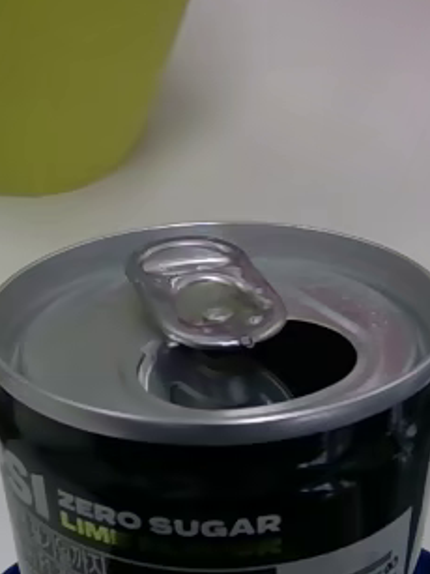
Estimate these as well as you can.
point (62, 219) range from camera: 417 mm.
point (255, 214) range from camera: 452 mm.
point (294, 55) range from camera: 542 mm.
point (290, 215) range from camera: 459 mm.
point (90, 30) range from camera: 320 mm.
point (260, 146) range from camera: 485 mm.
